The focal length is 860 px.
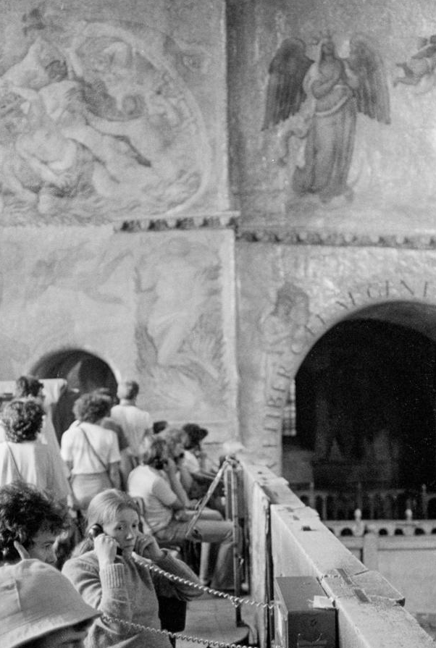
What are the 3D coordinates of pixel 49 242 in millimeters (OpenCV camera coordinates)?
(-2632, -1267, 13415)

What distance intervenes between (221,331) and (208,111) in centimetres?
345

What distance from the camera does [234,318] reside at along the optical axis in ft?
43.7

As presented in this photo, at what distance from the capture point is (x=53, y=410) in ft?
41.1

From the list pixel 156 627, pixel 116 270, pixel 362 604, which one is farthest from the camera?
pixel 116 270

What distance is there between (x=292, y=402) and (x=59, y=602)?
1802 cm

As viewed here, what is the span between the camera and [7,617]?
5.95 ft

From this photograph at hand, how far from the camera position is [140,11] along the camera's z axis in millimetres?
13357

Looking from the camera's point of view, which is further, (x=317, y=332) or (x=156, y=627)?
(x=317, y=332)

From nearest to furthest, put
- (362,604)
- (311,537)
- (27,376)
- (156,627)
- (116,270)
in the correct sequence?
1. (362,604)
2. (156,627)
3. (311,537)
4. (27,376)
5. (116,270)

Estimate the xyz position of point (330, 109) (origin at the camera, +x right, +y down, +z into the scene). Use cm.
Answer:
(185, -351, 1407)

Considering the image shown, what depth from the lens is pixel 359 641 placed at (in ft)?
9.96

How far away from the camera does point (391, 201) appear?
14153 mm

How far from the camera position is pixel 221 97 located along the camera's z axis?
13352 mm

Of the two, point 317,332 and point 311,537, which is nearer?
point 311,537

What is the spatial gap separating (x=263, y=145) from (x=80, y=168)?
3028mm

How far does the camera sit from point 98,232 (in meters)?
13.4

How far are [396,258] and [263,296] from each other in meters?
2.30

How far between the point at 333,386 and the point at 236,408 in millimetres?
6448

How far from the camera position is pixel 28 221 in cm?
1346

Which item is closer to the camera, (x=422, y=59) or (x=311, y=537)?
(x=311, y=537)

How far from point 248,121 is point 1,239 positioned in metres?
4.42

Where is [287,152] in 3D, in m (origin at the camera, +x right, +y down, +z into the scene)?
(1.15, -2.82, 14.10)
